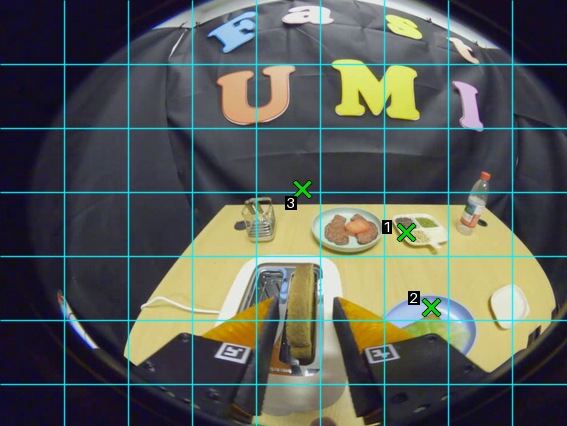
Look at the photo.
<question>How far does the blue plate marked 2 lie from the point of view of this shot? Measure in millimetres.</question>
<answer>Around 227 millimeters.</answer>
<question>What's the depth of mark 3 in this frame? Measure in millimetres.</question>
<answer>Around 784 millimeters.</answer>
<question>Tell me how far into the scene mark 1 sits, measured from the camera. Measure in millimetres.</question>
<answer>448 millimeters, roughly.</answer>
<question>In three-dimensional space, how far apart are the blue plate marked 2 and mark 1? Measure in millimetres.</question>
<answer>About 273 millimeters.</answer>
